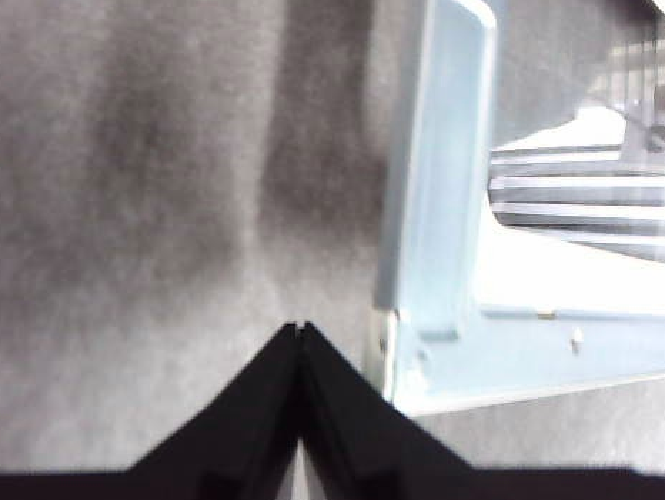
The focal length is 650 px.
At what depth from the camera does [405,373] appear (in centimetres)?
12.9

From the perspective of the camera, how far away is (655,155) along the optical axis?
35.3 cm

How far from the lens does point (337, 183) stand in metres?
0.180

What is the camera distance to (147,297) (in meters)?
0.139

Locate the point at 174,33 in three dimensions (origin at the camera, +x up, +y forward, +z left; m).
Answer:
(0.047, 0.137, 0.034)

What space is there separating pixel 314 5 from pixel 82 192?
0.263 ft

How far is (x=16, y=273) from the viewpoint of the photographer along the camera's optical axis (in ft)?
0.388

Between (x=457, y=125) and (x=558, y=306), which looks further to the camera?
(x=558, y=306)

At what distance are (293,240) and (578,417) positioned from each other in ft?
0.710

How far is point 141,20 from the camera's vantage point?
131 millimetres

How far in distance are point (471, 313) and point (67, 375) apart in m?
0.086

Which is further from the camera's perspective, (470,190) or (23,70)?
(470,190)

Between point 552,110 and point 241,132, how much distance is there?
16.6cm

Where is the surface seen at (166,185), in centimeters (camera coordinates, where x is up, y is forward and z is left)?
(1.4, 13.9, 3.6)

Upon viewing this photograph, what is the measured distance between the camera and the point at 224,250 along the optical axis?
0.154m

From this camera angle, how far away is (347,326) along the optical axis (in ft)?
0.623

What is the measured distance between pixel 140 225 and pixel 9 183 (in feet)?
0.093

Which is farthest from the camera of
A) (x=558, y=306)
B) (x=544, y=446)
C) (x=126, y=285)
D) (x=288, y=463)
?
(x=544, y=446)

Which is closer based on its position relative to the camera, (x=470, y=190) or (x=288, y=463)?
(x=288, y=463)

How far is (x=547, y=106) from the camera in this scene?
267 mm

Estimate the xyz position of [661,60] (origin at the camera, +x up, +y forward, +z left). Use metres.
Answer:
(0.101, 0.353, -0.175)

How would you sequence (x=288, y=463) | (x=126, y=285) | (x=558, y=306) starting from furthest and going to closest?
(x=558, y=306), (x=126, y=285), (x=288, y=463)

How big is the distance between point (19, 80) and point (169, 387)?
7.2cm
